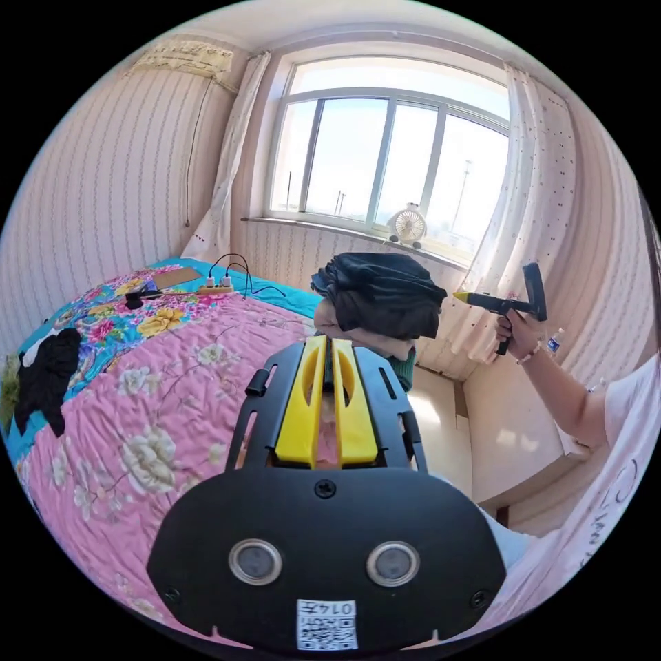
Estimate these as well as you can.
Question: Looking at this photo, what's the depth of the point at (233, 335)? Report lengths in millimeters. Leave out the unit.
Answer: 594

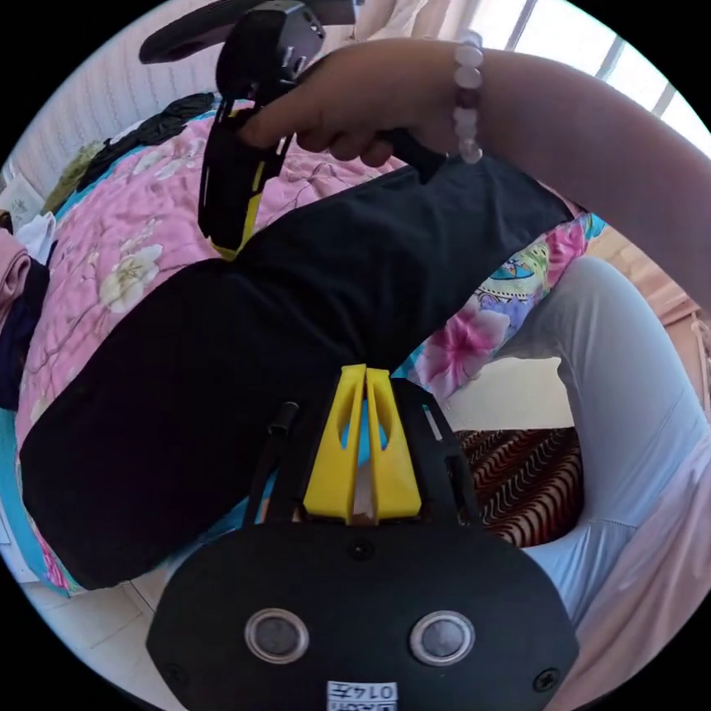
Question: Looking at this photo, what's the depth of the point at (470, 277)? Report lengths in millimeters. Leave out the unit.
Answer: 192

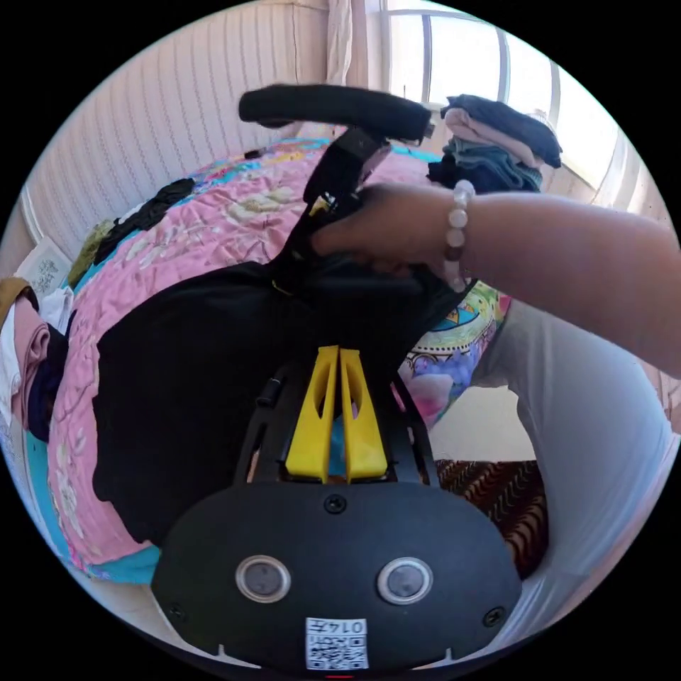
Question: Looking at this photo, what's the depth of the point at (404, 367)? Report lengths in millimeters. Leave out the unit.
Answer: 164

